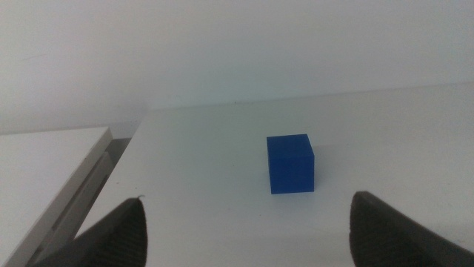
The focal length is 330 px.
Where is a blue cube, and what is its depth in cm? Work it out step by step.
Position in the image: (291, 163)
Endpoints: (289, 135), (293, 192)
Span in pixels = √((293 - 289)² + (192 - 135)²) = 57 px
Actual span ≈ 6.8 cm
Distance = focal length · actual span / span in pixels = 330 · 6.8 / 57 = 39.4 cm
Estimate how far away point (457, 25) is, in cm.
55.8
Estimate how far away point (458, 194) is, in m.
0.36
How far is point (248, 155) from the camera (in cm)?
48.0
